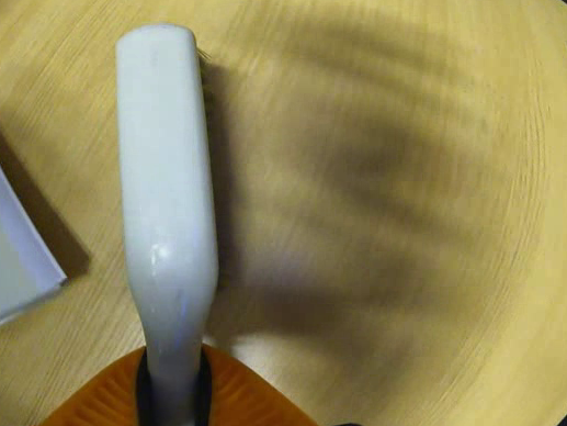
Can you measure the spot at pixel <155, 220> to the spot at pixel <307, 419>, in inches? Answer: 3.3 in
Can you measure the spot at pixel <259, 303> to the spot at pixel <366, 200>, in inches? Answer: 3.3 in
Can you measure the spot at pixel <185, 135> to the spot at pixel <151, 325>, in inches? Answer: 2.7 in
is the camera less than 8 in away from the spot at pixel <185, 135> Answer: yes
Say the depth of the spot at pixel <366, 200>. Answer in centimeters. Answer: 19.2 cm
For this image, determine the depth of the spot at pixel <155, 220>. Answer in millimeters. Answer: 103 mm
